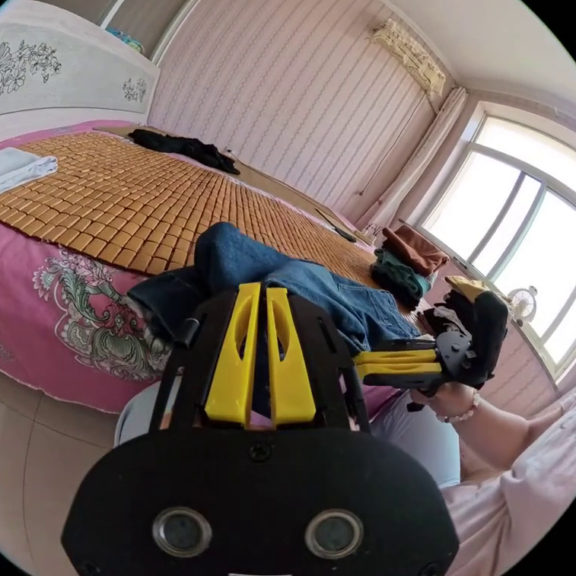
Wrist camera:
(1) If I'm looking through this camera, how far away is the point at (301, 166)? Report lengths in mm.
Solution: 2564 millimetres
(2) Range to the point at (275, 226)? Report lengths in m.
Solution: 0.949 metres
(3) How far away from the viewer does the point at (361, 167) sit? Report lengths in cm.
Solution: 271.2 centimetres
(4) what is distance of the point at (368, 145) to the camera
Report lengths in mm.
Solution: 2515 millimetres
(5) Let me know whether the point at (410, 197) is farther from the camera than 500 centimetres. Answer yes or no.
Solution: no
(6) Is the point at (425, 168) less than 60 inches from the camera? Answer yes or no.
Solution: no
